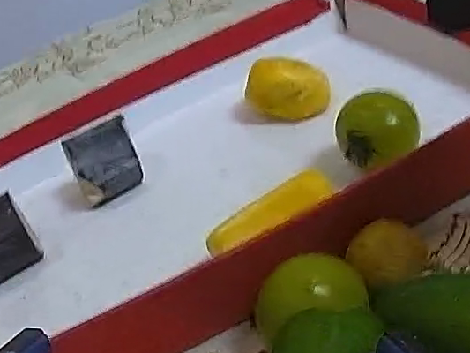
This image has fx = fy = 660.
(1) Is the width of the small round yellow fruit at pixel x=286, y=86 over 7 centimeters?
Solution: No.
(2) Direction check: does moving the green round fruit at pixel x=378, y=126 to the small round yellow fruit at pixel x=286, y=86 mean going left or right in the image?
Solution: left
